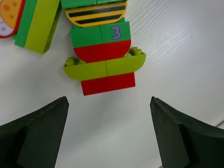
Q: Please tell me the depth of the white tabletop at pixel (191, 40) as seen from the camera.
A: 8.8 in.
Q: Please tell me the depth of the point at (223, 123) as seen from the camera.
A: 11.0 in.
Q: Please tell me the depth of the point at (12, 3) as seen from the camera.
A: 6.2 in.
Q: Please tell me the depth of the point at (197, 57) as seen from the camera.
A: 9.2 in.
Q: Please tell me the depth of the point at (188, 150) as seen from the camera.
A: 2.9 in.
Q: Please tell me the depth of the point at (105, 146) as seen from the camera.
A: 10.6 in.
